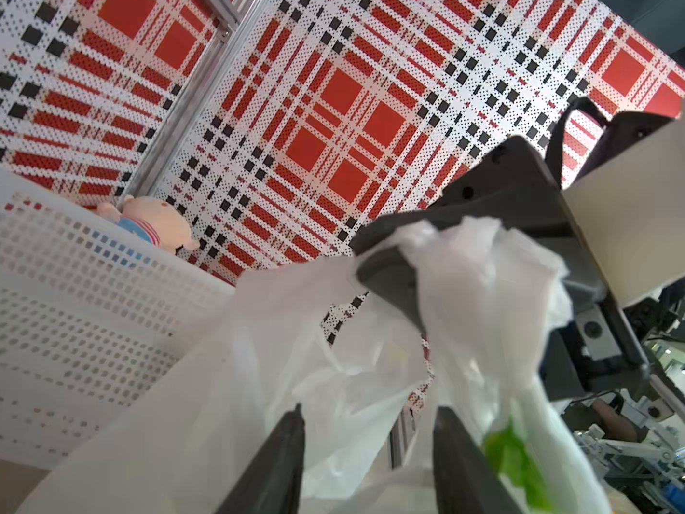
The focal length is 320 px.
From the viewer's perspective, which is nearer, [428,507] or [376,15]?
[428,507]

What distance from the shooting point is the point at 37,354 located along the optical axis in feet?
1.206

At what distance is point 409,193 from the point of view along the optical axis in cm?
71.3

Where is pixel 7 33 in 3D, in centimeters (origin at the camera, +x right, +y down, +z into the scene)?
(-41.0, -26.0, 42.2)

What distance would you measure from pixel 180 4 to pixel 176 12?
15 millimetres

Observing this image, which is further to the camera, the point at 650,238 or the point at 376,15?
the point at 376,15

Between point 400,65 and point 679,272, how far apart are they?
698 mm

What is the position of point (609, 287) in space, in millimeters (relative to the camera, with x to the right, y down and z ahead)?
(104, 11, 119)

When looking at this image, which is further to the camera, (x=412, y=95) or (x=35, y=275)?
(x=412, y=95)

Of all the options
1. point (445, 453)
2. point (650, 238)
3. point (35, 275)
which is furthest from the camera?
point (35, 275)

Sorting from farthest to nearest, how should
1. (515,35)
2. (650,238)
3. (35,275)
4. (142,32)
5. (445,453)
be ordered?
(515,35), (142,32), (35,275), (650,238), (445,453)

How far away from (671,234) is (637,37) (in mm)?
840

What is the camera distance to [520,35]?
64.3 cm

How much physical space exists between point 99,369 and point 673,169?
505 mm

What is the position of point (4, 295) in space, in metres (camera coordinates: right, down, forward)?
(-0.379, 0.039, 0.399)

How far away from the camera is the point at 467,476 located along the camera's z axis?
0.225 feet

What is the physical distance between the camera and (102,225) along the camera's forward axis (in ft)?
1.435

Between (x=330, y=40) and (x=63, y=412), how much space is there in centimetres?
71.7

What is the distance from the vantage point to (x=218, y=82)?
72.2 centimetres

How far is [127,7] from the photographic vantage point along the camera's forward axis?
0.508m

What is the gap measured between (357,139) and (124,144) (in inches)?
18.43

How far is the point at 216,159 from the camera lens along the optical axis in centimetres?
75.0

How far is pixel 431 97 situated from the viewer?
680 millimetres
